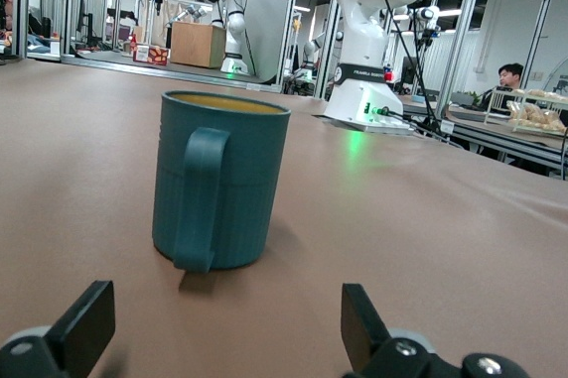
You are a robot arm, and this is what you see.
Ignore everything else; how wide is the cup at (221, 185)? Use cm. Just the number. Answer: 7.5
In this picture, how far from the camera is the cup at (221, 185)? Use cm. Just the number. Answer: 22.0
